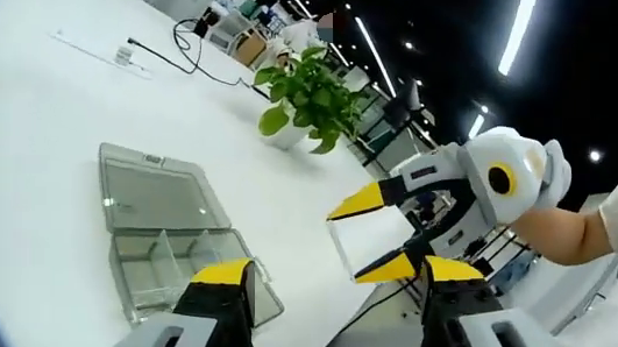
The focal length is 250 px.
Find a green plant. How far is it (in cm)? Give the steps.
Pixel: (322, 101)
Edge pixels: (258, 127), (345, 87)
Size in pixels = √((345 - 258)² + (127 - 87)²) = 96 px
Actual size ≈ 27.7 cm
Distance from the camera = focal length × actual size / size in pixels = 250 × 27.7 / 96 = 72.1 cm
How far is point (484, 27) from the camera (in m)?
2.495
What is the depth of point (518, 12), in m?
1.430
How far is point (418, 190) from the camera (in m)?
0.197
